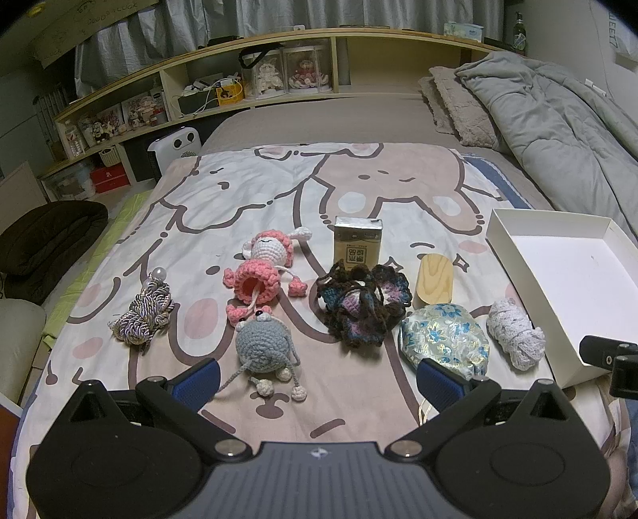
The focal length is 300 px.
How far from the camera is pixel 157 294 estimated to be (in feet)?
1.035

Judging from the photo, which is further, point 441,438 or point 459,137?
point 459,137

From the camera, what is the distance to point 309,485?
0.050 metres

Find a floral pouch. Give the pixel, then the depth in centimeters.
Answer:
[445, 339], 26.7 centimeters

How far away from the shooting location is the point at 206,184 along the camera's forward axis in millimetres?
557

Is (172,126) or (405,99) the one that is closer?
(405,99)

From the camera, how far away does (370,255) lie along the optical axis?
13.44 inches

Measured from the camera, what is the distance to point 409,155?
1.958 ft

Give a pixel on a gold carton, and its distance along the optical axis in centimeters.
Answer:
[358,244], 33.5 centimeters

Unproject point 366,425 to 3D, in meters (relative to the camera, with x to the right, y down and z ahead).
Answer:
(0.041, 0.117, 0.237)

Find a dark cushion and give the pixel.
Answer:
[48,236]

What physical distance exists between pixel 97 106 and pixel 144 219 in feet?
4.295

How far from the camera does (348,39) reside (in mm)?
984

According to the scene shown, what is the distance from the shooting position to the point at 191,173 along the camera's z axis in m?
0.603

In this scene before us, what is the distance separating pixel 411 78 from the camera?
109.1cm

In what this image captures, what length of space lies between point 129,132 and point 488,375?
1612mm

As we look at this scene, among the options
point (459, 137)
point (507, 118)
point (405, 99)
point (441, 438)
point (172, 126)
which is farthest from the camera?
point (172, 126)

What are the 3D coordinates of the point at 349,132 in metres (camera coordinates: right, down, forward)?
(0.085, -0.447, 0.753)

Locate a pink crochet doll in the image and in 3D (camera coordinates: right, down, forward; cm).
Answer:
(263, 266), at (-6.0, -2.7, 31.9)

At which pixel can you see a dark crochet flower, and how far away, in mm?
(364,304), 276 mm

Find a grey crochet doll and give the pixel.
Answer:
[263, 343]

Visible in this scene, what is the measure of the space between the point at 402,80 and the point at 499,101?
0.691 metres

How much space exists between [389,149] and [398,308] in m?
0.486
